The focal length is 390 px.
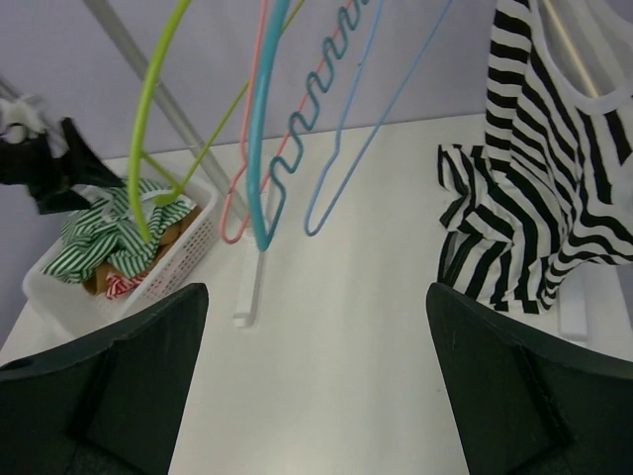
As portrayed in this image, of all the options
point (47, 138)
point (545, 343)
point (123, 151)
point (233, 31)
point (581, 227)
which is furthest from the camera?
point (123, 151)

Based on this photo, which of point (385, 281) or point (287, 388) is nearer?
point (287, 388)

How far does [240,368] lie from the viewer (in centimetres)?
61.7

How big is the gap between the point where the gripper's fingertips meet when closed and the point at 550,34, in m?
0.366

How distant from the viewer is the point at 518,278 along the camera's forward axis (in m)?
0.559

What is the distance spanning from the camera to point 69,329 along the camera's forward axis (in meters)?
0.636

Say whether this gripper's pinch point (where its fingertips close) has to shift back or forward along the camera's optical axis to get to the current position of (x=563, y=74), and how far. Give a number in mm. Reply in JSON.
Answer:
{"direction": "forward", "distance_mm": 193}

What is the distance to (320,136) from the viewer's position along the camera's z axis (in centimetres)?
83.9

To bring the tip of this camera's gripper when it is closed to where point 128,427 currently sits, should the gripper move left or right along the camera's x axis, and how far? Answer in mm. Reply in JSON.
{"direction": "left", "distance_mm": 43}

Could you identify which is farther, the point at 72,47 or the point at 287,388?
the point at 72,47

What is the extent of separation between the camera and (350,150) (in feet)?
2.599

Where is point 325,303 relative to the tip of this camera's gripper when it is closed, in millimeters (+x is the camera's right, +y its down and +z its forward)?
(11, 81, 485)

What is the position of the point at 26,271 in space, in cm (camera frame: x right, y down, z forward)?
(-67.8, 6.9, 88.3)

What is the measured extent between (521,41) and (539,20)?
7.1 cm

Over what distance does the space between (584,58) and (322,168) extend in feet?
1.703

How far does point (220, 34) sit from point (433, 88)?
15.62 inches

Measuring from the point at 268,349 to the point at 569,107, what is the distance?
1.662 feet

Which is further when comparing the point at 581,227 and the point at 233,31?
the point at 233,31

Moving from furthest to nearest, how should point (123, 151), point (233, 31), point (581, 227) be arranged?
point (123, 151), point (233, 31), point (581, 227)

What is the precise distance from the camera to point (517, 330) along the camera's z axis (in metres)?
0.096

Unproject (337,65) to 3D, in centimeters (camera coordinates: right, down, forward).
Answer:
(3.1, -32.0, 70.1)

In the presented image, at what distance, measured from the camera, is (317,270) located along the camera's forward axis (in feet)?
2.200

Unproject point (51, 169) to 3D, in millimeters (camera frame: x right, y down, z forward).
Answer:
(-394, -106, 563)

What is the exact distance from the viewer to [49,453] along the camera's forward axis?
0.214 ft

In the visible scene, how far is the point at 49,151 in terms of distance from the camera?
56.5 centimetres

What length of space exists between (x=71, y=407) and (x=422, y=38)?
70.9 cm

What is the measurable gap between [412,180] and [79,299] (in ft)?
2.246
